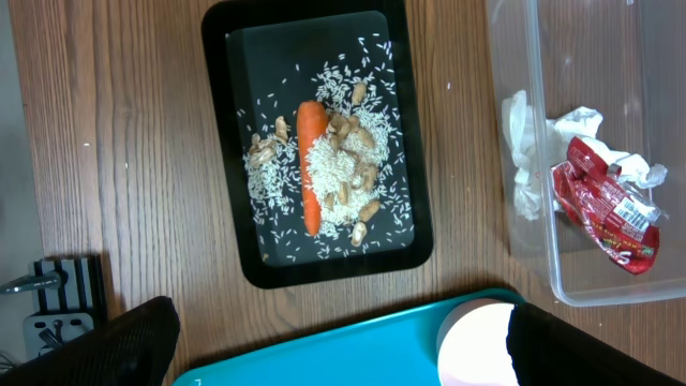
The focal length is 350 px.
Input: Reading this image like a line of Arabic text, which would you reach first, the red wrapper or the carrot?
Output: the red wrapper
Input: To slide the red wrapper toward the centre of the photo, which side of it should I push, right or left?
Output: right
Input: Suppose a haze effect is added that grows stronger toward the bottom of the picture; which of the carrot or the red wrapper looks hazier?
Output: the red wrapper
